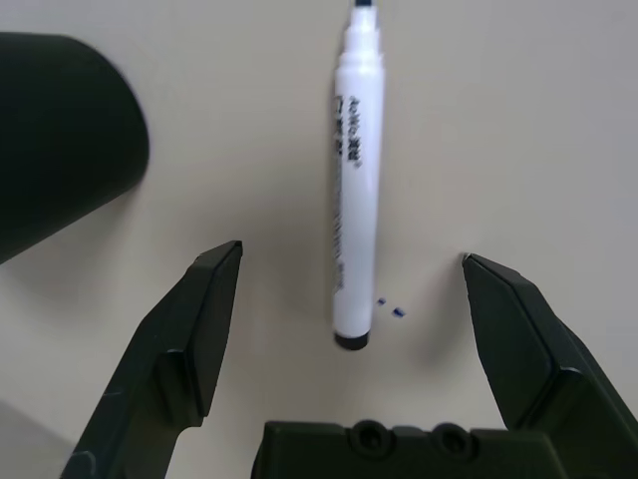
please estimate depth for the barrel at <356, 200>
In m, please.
The depth is 0.122 metres.
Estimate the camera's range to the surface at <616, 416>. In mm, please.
Looks like 69 millimetres.
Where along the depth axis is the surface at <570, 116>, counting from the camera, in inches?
About 4.0 inches.
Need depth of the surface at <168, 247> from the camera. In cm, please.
I'd estimate 17.5 centimetres.
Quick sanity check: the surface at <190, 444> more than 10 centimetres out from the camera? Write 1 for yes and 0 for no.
1
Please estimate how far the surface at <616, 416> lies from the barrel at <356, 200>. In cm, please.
About 8.1 centimetres.
